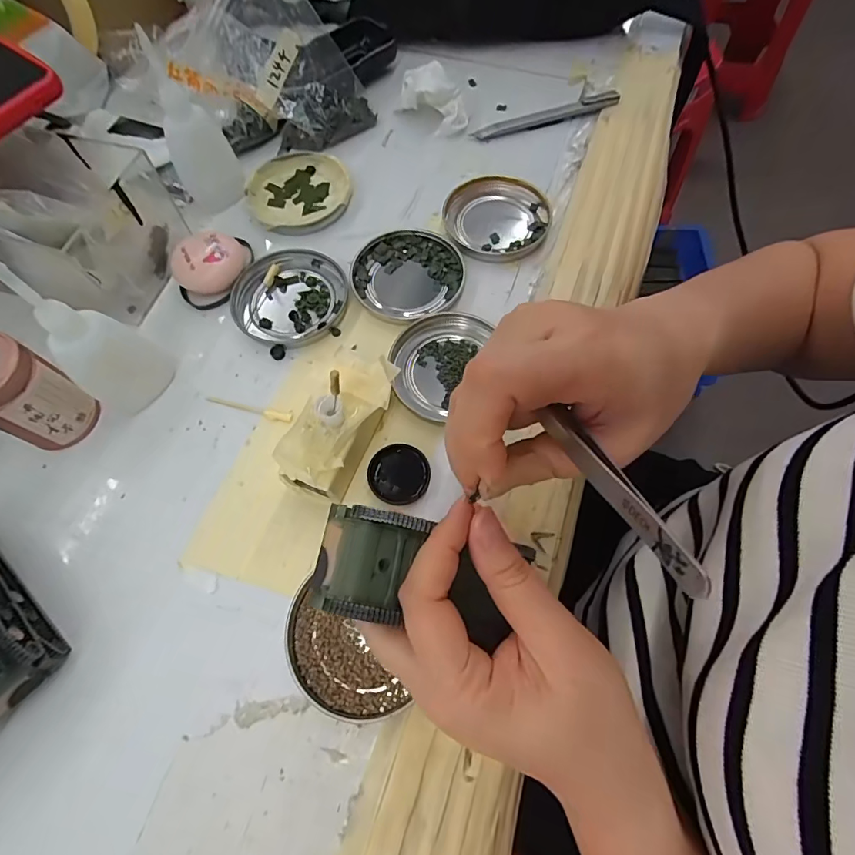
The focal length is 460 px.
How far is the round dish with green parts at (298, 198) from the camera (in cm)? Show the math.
Edges: (245, 193), (352, 193)
Physical size ≈ 8.4 cm
Size in pixels = 352 - 245 = 107 px
Distance from the camera = focal length · physical size / size in pixels = 460 · 8.4 / 107 = 36.1 cm
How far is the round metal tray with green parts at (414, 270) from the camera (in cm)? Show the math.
Edges: (350, 276), (464, 276)
Physical size ≈ 8.1 cm
Size in pixels = 464 - 350 = 114 px
Distance from the camera = focal length · physical size / size in pixels = 460 · 8.1 / 114 = 32.7 cm
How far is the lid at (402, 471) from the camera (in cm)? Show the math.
Edges: (366, 475), (431, 475)
Physical size ≈ 3.8 cm
Size in pixels = 431 - 366 = 65 px
Distance from the camera = focal length · physical size / size in pixels = 460 · 3.8 / 65 = 26.9 cm
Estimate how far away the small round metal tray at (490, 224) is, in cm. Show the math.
Edges: (442, 217), (551, 217)
Physical size ≈ 8.3 cm
Size in pixels = 551 - 442 = 109 px
Distance from the camera = focal length · physical size / size in pixels = 460 · 8.3 / 109 = 35.0 cm
